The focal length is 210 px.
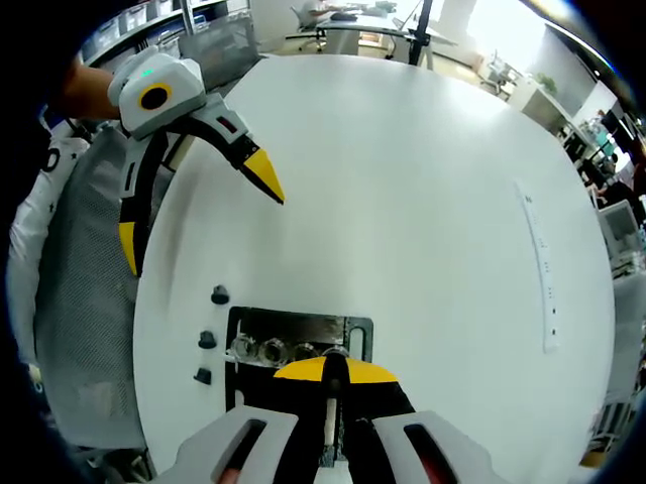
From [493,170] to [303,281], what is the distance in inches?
14.18

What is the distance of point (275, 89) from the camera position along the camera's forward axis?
326 millimetres

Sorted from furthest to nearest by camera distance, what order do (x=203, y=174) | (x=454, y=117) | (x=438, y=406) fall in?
(x=454, y=117) > (x=203, y=174) > (x=438, y=406)

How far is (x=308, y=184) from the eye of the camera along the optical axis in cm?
24.4

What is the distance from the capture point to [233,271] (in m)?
0.21

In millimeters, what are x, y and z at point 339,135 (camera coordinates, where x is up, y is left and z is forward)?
(176, -10, 274)

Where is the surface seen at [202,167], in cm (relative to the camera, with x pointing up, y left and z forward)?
(13.2, 19.3, 25.4)

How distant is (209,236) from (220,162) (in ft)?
0.39

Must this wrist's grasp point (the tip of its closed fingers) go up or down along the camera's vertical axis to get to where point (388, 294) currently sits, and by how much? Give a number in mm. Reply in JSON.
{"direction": "up", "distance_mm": 24}

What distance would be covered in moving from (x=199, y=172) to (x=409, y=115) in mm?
359

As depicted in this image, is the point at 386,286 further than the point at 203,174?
No

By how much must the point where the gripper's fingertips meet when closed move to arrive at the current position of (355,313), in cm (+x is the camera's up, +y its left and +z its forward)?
(0.8, -1.8, 7.3)

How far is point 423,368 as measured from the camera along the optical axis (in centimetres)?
18.1

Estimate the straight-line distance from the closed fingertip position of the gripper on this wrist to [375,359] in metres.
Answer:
0.08

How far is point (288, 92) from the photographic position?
320 mm

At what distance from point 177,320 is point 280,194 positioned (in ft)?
0.59

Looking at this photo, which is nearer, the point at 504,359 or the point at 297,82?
the point at 504,359

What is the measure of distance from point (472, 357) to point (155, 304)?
1.235 ft

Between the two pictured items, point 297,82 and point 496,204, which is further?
point 297,82

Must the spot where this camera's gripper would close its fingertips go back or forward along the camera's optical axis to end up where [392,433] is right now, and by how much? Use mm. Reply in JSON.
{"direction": "back", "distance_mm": 78}

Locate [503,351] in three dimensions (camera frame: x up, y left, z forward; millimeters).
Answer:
(-116, -210, 183)

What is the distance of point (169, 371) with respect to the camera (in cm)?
16.7

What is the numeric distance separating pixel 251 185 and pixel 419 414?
0.27m

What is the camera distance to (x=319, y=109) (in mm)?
298

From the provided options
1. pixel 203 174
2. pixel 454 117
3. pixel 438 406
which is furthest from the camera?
pixel 454 117

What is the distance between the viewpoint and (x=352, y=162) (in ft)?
0.84

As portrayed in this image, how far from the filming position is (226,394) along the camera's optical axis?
0.16 metres
